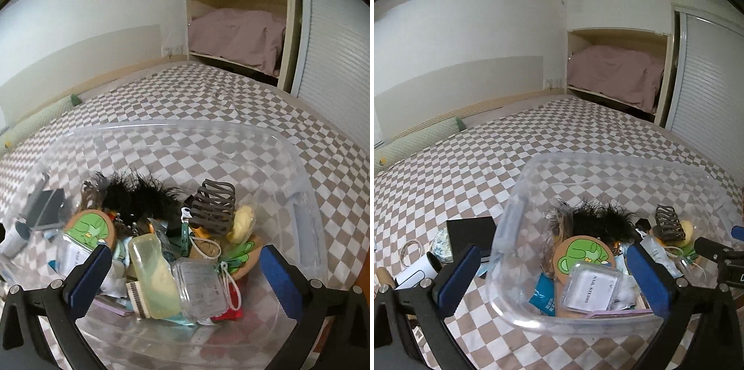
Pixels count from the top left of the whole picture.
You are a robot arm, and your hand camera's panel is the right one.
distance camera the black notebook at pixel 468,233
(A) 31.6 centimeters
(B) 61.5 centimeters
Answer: A
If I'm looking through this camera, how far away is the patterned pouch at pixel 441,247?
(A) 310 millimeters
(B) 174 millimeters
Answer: A
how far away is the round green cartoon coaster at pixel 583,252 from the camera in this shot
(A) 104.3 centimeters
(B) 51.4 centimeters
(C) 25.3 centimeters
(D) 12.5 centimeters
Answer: C
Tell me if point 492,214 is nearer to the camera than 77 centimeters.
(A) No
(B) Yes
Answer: B
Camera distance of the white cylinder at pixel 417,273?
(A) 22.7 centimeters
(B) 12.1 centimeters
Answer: A
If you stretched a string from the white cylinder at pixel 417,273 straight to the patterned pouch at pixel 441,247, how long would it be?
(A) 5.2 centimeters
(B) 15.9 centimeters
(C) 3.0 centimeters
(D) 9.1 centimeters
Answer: D
